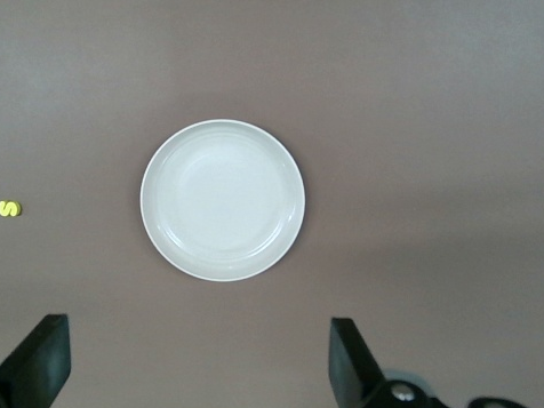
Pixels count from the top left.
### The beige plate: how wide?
0.20 meters wide.

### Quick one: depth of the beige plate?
Depth: 0.55 meters.

